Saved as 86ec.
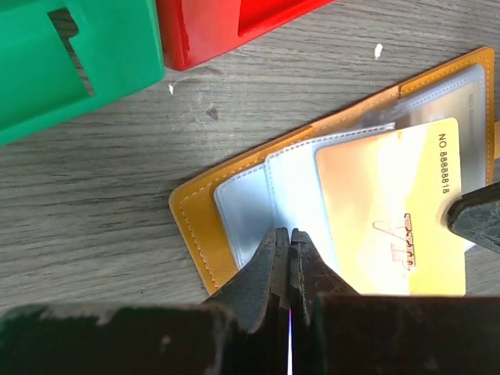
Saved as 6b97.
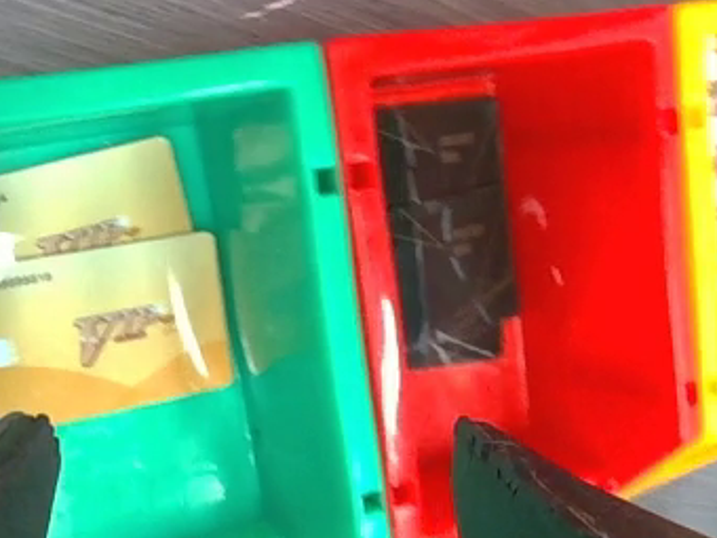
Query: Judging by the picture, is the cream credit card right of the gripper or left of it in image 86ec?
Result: right
